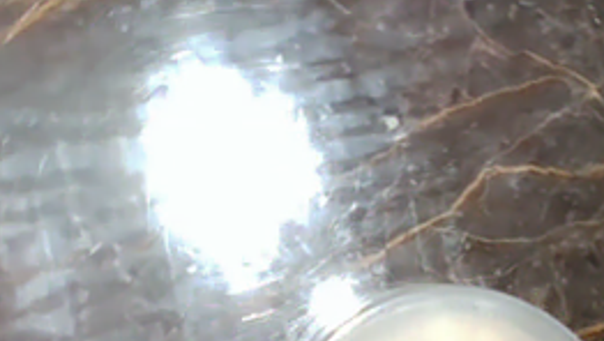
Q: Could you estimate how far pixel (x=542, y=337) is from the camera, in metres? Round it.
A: I'd estimate 0.20 metres.
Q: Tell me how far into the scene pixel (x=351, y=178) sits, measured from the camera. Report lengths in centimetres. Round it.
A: 28 centimetres.
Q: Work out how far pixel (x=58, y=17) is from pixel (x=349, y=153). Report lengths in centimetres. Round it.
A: About 9 centimetres.
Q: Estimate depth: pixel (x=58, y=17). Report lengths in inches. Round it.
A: 11 inches, roughly.
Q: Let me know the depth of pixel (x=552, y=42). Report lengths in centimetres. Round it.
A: Its depth is about 28 centimetres.
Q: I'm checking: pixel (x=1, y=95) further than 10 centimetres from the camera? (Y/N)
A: Y.
